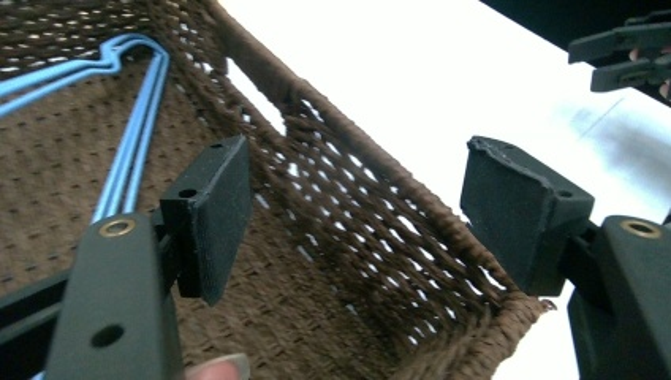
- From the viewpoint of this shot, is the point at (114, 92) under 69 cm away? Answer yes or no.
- yes
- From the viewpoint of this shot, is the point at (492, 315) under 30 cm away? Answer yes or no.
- yes
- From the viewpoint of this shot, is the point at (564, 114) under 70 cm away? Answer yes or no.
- yes
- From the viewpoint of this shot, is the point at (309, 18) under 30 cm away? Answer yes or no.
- no
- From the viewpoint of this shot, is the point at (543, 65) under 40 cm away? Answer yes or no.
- no
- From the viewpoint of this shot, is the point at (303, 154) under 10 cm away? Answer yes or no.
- no
